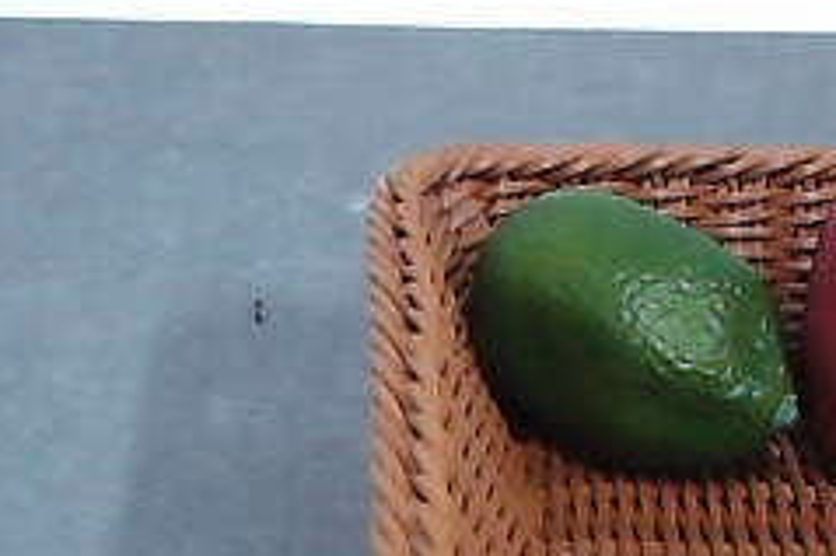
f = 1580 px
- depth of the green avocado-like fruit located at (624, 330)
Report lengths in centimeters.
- 34.8 cm
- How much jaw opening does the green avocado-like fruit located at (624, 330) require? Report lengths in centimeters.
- 8.0 cm
